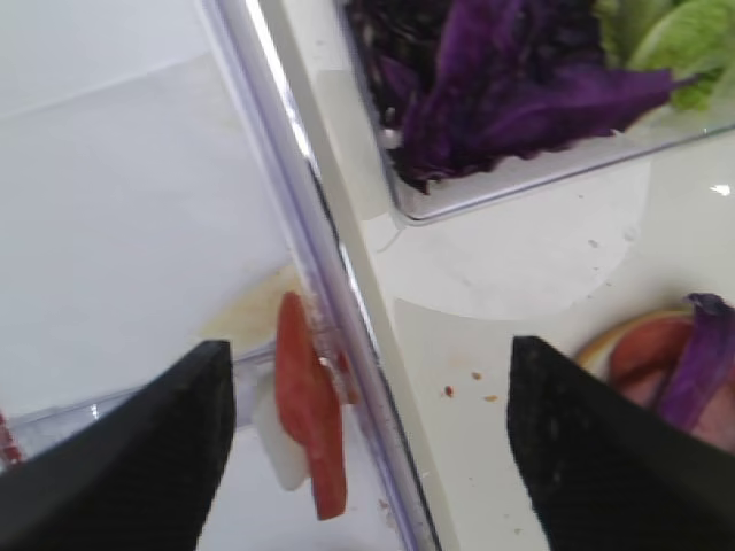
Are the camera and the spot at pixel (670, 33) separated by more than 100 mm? Yes.
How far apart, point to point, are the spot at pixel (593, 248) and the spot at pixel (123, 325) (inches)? 8.4 in.
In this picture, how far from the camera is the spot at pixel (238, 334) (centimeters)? 25.9 cm.
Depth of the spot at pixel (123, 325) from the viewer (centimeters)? 25.5 cm.
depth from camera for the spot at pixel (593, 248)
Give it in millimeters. 254 mm.
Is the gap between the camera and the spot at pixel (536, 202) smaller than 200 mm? No.
